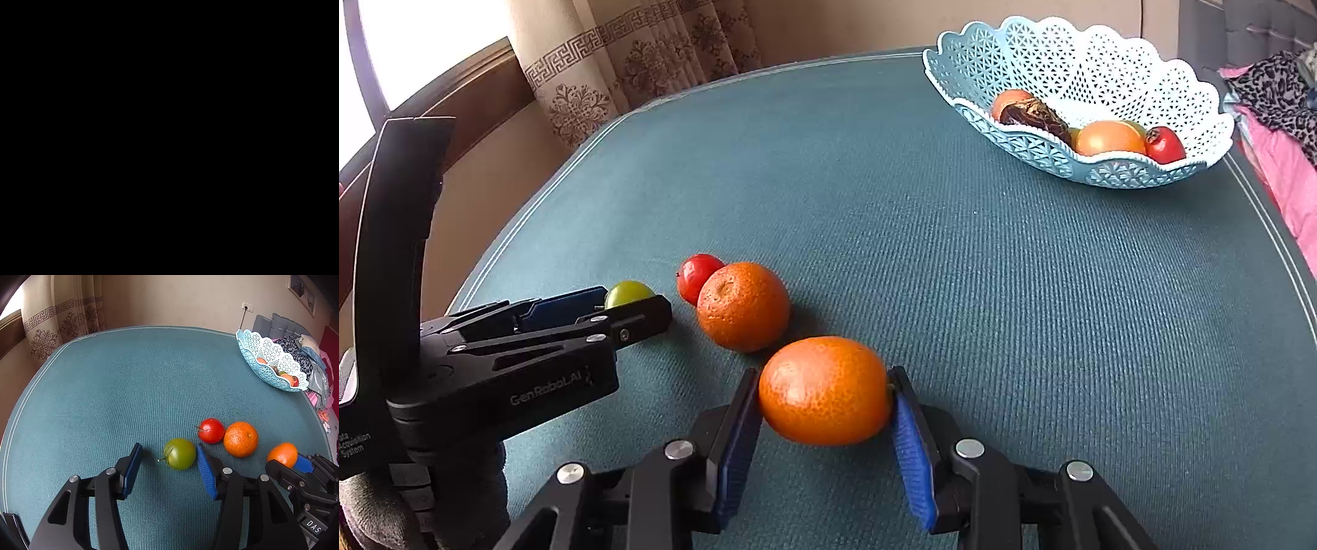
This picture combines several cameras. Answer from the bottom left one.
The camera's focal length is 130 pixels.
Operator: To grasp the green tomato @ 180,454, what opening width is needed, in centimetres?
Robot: 3.0 cm.
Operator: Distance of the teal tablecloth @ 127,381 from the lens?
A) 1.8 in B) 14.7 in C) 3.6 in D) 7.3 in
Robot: D) 7.3 in
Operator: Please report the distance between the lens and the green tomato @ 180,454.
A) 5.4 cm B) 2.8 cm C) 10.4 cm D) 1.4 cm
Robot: C) 10.4 cm
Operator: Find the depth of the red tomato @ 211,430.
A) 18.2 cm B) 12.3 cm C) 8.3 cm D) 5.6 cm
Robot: B) 12.3 cm
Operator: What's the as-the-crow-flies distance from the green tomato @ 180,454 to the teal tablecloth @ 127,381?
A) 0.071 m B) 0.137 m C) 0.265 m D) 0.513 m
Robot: B) 0.137 m
